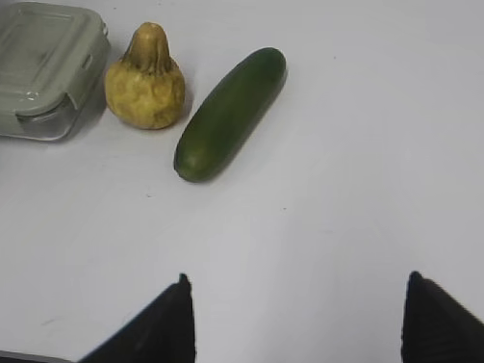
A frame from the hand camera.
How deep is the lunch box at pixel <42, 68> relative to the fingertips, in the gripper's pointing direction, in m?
0.315 m.
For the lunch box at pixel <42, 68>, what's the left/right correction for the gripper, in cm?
Left 20.7 cm.
